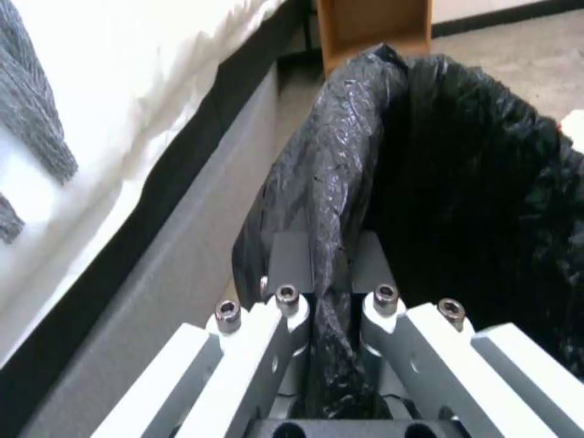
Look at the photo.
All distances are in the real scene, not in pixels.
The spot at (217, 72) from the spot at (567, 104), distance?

approximately 90.2 centimeters

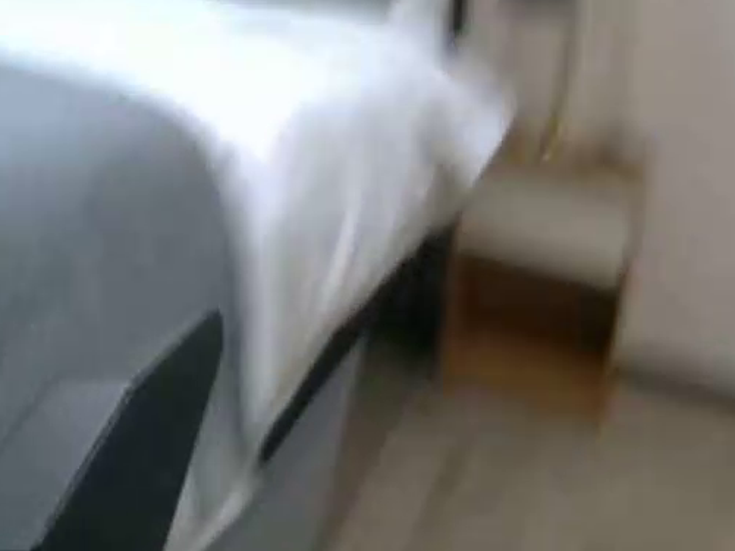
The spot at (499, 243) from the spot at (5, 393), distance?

approximately 148.6 centimeters

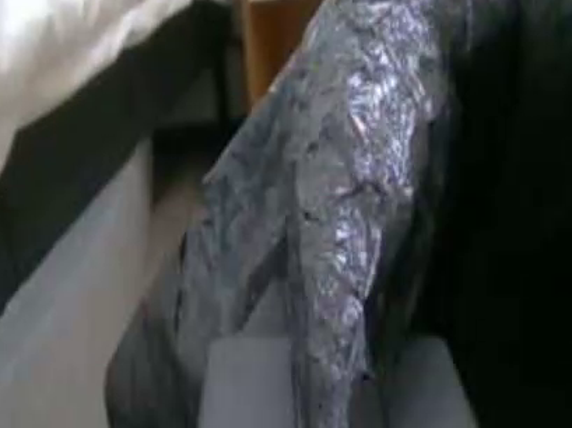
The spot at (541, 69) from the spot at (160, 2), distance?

approximately 77.6 centimeters

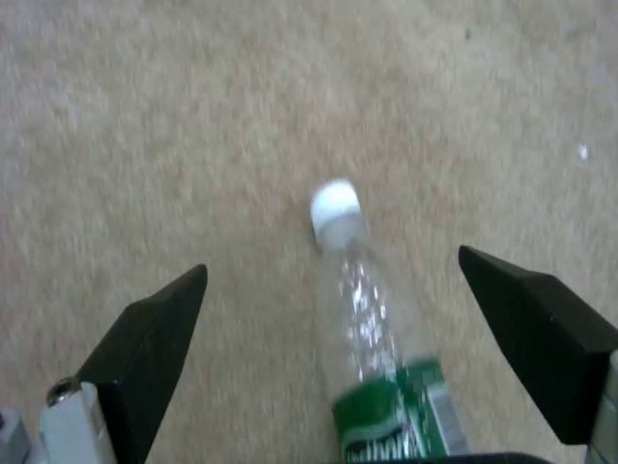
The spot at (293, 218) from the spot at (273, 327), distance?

approximately 6.0 centimeters

